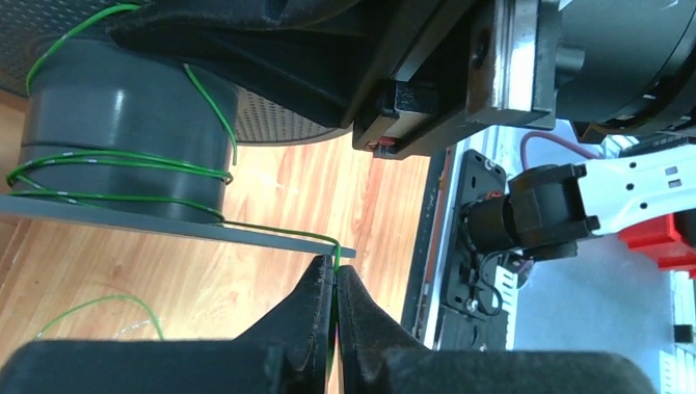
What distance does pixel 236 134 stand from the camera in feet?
0.697

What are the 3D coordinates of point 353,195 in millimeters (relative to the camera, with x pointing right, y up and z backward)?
(5, 1, -455)

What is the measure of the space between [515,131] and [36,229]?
56.6 centimetres

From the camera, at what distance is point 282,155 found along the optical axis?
0.422 metres

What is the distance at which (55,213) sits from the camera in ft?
0.358

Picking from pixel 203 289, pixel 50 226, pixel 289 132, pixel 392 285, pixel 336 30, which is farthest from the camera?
pixel 392 285

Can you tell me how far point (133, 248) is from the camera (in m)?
0.331

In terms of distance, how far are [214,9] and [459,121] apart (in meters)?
0.063

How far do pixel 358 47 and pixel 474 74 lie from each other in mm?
58

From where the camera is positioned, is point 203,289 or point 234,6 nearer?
point 234,6

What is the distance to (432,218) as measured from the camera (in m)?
0.522

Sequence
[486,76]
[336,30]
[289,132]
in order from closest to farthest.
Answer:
[486,76], [336,30], [289,132]

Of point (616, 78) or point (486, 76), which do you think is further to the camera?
point (616, 78)

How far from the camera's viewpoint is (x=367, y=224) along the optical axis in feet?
1.495

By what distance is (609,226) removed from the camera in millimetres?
384

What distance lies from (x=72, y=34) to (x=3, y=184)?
0.697 feet

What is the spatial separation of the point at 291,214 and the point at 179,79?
0.855ft

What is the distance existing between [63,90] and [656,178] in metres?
0.408

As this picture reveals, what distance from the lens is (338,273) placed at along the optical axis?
0.127 m

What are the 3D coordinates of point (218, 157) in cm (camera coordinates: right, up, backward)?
(-5.0, 1.5, -17.4)

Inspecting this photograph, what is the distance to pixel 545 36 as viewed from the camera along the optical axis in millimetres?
65

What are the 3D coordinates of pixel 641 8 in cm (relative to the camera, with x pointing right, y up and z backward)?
(5.6, 3.6, -8.8)

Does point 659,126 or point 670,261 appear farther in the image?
point 670,261
